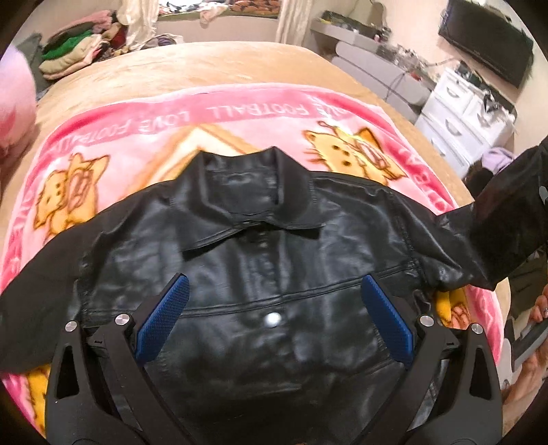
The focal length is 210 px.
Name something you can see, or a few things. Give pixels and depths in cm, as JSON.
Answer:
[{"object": "black leather jacket", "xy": [260, 259], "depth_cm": 24.1}, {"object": "pink cat-print blanket", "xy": [239, 113], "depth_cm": 42.1}, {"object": "tan bed cover", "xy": [205, 65], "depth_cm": 65.4}]

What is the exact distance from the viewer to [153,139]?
0.347 m

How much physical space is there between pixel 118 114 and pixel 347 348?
645mm

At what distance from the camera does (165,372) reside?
0.488 feet

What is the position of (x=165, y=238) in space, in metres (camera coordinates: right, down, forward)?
(-0.128, 0.025, 0.228)

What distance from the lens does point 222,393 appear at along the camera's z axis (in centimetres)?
14.9

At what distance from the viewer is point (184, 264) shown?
221 millimetres

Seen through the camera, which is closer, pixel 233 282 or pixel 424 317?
pixel 424 317

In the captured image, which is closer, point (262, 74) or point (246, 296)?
point (246, 296)

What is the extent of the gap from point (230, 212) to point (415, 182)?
0.391m

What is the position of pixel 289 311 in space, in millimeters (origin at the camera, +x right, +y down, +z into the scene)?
(18, 102, 213)

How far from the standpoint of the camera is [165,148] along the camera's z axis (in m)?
0.334

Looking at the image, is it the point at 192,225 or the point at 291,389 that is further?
the point at 192,225

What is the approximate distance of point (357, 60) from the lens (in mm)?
1418

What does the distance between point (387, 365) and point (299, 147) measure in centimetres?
37.6

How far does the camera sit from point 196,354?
0.170 m

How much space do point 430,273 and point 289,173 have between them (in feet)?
0.831

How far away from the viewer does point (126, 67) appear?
65.8cm
